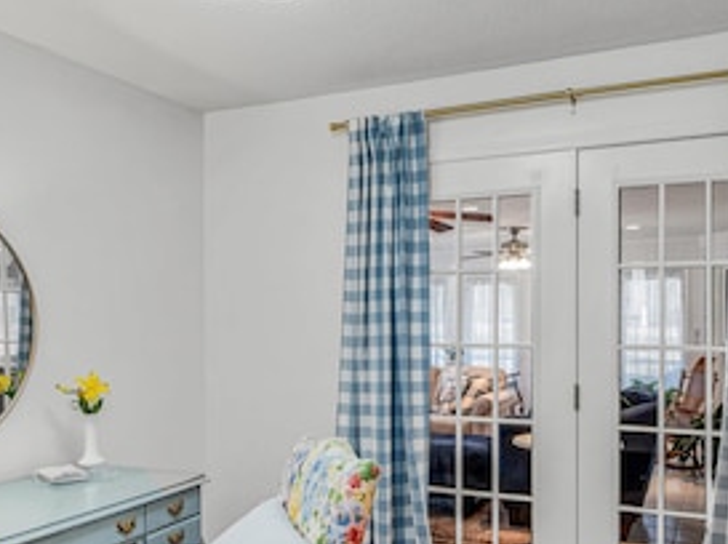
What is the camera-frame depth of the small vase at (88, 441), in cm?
317.8
